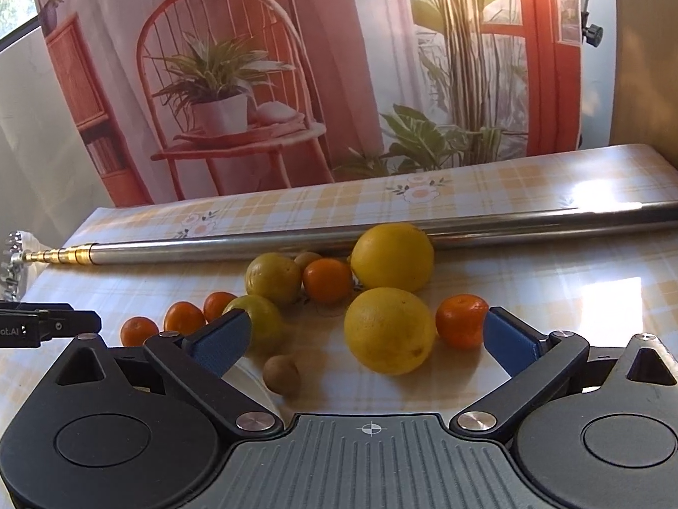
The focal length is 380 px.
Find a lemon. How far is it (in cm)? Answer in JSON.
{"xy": [388, 324], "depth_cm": 21.4}
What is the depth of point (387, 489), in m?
0.043
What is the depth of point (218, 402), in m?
0.062
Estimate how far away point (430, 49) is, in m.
0.593
